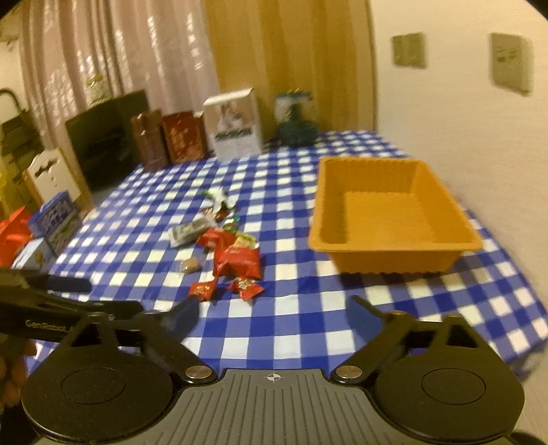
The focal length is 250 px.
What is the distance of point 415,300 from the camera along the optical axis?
260 millimetres

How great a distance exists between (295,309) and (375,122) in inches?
29.74

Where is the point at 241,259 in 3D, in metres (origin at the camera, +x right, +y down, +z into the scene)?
(-0.040, 0.030, 0.328)

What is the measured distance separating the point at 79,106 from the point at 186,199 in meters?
1.703

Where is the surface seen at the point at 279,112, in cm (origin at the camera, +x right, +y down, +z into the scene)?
(2.0, -35.3, 67.3)

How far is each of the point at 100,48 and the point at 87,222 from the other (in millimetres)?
1513

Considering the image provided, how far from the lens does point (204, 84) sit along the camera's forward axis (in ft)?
4.549

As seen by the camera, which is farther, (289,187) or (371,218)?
(289,187)

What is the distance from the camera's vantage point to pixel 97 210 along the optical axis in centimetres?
57.6

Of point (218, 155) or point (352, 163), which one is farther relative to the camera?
point (218, 155)

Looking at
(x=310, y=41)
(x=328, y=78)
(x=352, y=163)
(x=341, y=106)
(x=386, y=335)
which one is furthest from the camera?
(x=341, y=106)

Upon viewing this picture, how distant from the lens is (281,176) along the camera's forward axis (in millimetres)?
572

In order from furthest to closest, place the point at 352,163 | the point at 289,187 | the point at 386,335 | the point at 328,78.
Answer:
the point at 328,78, the point at 289,187, the point at 352,163, the point at 386,335

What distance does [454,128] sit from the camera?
0.374m

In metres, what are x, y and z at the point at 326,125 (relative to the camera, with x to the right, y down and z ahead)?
(0.178, -0.369, 0.787)

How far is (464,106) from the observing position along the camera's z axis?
32.3 cm

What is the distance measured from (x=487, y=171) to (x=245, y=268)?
1.387ft

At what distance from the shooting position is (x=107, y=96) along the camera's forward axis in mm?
826

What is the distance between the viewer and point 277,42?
0.613 metres

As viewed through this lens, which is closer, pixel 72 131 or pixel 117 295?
pixel 117 295

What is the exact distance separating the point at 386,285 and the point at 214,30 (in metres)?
0.810

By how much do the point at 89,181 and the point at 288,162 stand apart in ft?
3.068

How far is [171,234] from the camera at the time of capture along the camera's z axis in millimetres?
415
